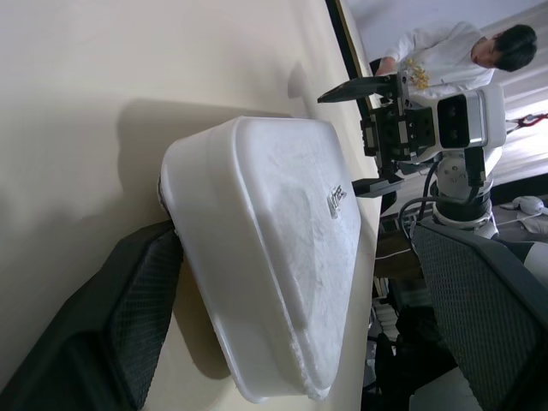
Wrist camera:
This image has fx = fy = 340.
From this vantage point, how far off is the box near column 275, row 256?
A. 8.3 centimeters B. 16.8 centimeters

A

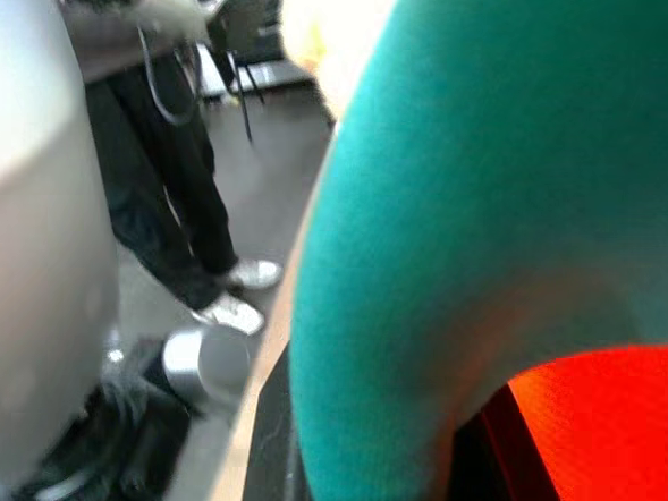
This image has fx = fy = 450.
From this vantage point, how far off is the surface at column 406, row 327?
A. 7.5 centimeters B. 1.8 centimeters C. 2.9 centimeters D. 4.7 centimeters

D

